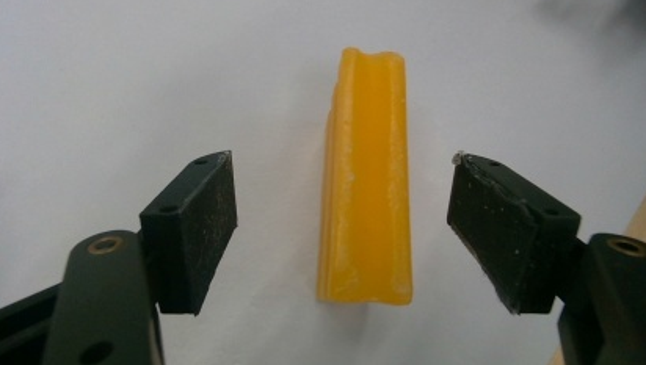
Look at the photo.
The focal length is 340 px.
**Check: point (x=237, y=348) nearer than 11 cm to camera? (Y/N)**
N

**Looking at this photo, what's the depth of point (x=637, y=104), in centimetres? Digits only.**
24.5

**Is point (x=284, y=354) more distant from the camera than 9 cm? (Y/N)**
Y

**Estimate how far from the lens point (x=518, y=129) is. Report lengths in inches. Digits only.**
9.0

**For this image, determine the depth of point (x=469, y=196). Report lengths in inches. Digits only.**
3.8

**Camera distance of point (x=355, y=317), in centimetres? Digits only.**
17.9

